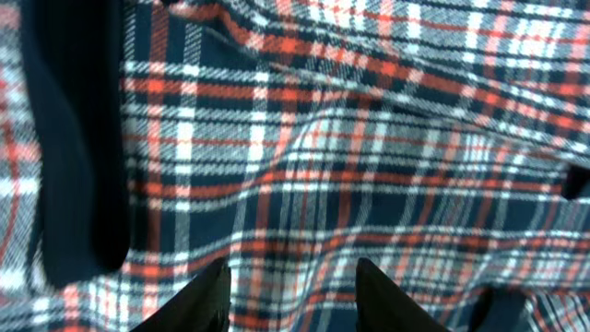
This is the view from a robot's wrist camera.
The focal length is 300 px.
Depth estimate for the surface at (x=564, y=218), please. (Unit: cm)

18.1

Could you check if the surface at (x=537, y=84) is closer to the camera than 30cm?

yes

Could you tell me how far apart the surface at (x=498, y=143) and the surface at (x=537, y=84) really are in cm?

3.6

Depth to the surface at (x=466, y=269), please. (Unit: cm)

17.9

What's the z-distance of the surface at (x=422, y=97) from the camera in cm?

12.0

